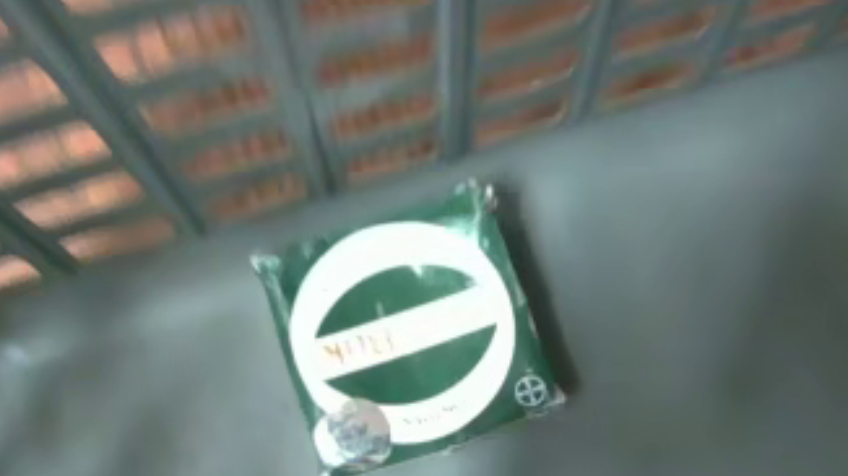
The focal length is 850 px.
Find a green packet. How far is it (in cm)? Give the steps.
Position in the image: (412, 349)
Opposite edges: (292, 373), (521, 294)
Span in the image = √((521 − 292)² + (373 − 294)²) = 242 px
Actual span ≈ 6.1 cm
Depth = focal length × actual span ÷ span in the image = 850 × 6.1 ÷ 242 = 21.4 cm
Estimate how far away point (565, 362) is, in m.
0.237
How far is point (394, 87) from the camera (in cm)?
19.0
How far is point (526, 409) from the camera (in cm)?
21.5
